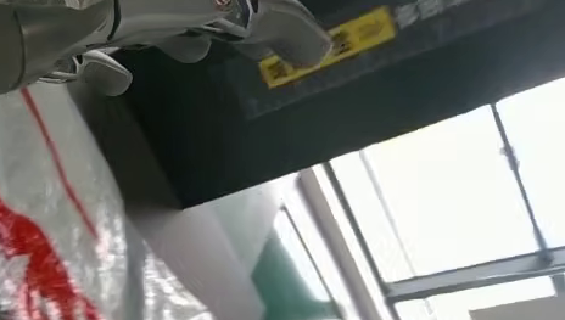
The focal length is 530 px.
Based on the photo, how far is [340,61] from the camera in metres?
0.362

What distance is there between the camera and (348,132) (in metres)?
0.378

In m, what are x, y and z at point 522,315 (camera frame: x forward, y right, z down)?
(2.914, 1.231, 0.816)

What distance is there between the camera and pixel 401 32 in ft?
1.136

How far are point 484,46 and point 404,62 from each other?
4.5 cm

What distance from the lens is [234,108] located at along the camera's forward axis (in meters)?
0.393

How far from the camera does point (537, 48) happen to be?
0.333 metres

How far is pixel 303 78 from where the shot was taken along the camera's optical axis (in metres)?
0.372

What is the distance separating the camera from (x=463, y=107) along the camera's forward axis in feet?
1.162

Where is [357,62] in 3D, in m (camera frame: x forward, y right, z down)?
(0.360, 0.047, -0.063)

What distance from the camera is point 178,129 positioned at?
41.2cm

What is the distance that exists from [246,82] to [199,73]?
3.7 cm

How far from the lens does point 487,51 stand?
339mm

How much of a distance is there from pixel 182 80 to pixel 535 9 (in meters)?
0.230

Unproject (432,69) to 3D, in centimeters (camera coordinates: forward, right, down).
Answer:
(35.0, 9.2, -5.6)

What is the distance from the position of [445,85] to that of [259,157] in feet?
0.447
